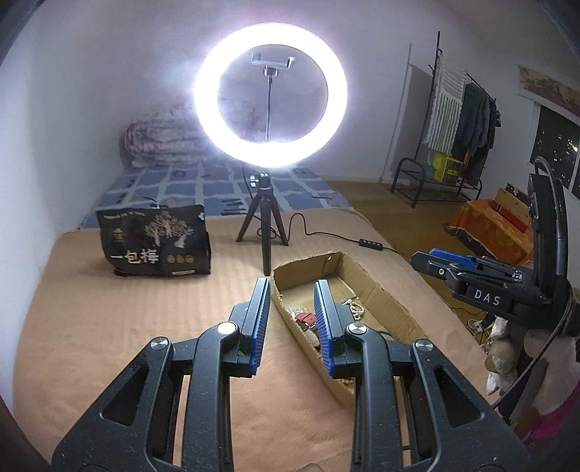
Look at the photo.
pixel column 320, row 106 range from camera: 1.2 ft
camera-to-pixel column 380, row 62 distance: 4.7 ft
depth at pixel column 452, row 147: 6.1 ft
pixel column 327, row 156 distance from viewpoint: 6.1 ft
